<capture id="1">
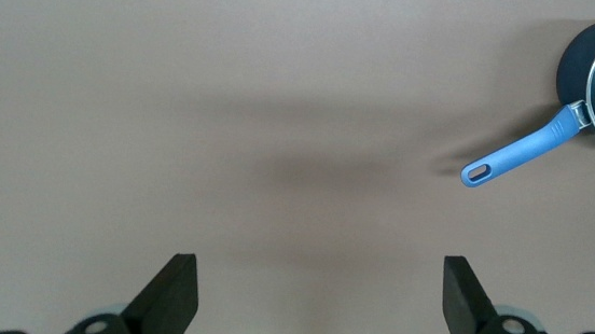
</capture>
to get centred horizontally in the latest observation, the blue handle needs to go left.
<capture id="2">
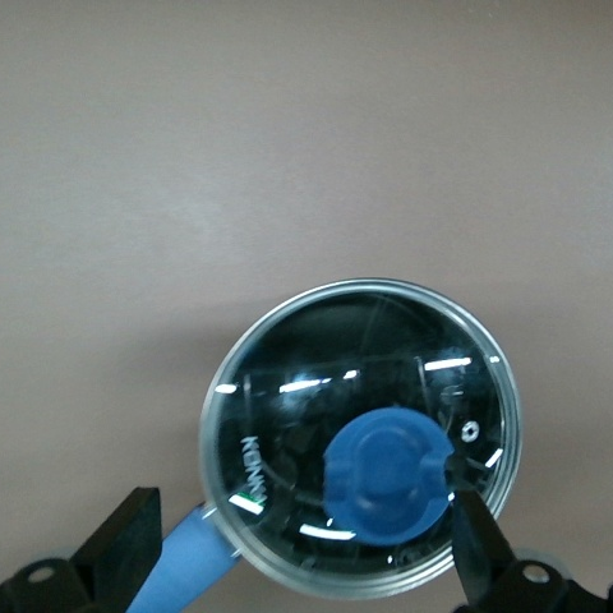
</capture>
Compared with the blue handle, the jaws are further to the right in the image.
